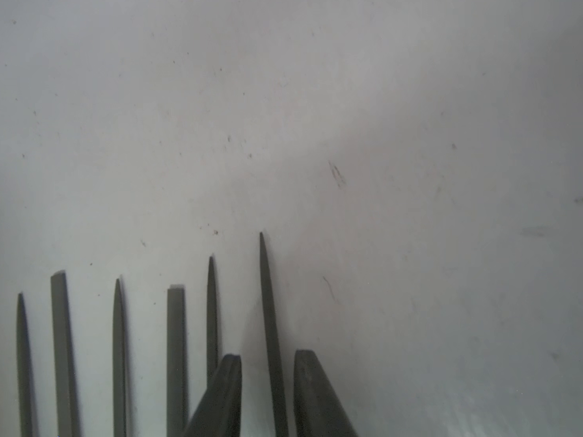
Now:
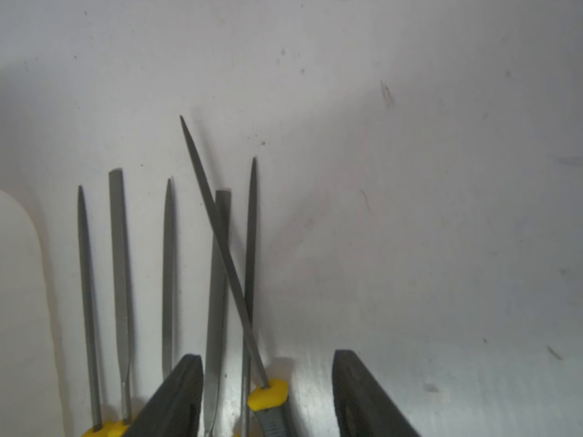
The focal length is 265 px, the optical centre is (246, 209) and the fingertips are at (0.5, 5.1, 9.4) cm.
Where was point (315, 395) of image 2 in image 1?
out of view
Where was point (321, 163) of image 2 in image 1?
[279, 250]
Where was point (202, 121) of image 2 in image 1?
[152, 214]
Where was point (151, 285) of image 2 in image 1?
[102, 403]
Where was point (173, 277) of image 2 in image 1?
[126, 394]
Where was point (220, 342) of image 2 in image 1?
out of view
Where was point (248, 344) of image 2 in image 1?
out of view
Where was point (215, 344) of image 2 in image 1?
out of view
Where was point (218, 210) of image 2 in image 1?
[172, 312]
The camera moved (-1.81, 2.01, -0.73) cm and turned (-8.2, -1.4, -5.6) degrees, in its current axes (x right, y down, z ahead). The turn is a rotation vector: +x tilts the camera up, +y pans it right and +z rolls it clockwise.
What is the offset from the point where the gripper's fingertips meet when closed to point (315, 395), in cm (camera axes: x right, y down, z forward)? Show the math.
Match in image 1: out of view, so can't triangulate
Estimated depth ≈ 11.0 cm
Right of the camera ≈ 2.9 cm
Down from the camera ≈ 7.2 cm
Offset = (right, down, depth) - fingertips = (2.9, 7.2, 11.0) - (0.5, 5.1, 9.4) = (2.4, 2.1, 1.6) cm
Between the fingers? no
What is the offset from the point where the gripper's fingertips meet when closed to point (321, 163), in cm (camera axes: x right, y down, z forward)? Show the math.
Match in image 1: (279, 250)
Lens distortion: small, but non-square pixels can throw off triangulation
Estimated depth ≈ 11.4 cm
Right of the camera ≈ 3.2 cm
Down from the camera ≈ -1.8 cm
Offset = (right, down, depth) - fingertips = (3.2, -1.8, 11.4) - (0.5, 5.1, 9.4) = (2.7, -6.9, 2.0) cm
Between the fingers? no
